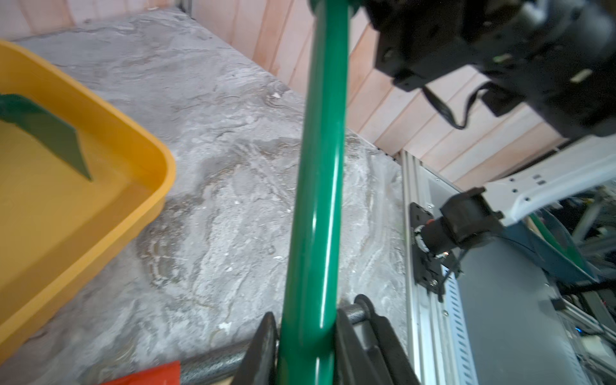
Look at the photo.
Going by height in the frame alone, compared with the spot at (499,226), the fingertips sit lower.
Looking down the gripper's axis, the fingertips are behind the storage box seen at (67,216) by 13 cm.
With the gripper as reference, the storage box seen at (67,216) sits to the left.
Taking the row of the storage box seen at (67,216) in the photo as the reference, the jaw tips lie below it.
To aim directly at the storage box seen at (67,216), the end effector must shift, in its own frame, down.
